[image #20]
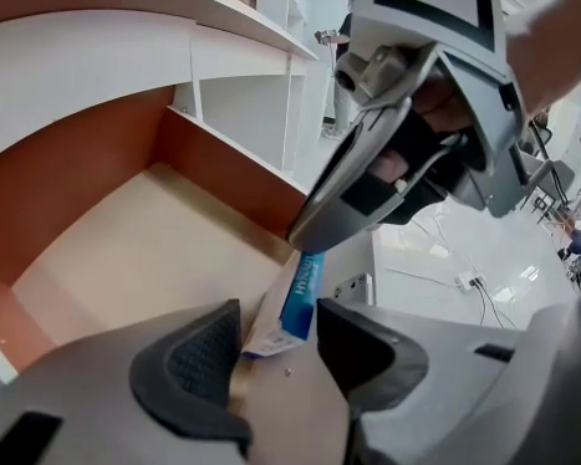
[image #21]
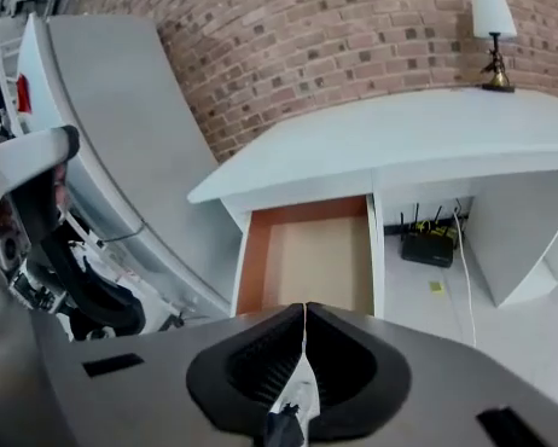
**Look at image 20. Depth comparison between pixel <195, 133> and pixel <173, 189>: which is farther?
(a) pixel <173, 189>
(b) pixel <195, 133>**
(a) pixel <173, 189>

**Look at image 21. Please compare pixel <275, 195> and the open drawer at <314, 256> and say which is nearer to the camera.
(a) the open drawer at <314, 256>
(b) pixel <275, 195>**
(b) pixel <275, 195>

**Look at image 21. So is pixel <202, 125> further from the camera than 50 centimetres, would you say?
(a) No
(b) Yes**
(b) Yes

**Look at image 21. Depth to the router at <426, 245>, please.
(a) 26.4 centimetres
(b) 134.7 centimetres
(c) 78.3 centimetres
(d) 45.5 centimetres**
(c) 78.3 centimetres

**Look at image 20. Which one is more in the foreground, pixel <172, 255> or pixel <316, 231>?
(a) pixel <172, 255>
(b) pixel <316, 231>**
(b) pixel <316, 231>

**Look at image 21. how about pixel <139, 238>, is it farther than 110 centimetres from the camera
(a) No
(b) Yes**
(a) No

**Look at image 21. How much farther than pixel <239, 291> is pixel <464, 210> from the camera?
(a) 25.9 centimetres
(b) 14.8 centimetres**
(a) 25.9 centimetres

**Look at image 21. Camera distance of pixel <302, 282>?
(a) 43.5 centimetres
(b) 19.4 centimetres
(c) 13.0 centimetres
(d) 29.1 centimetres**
(a) 43.5 centimetres

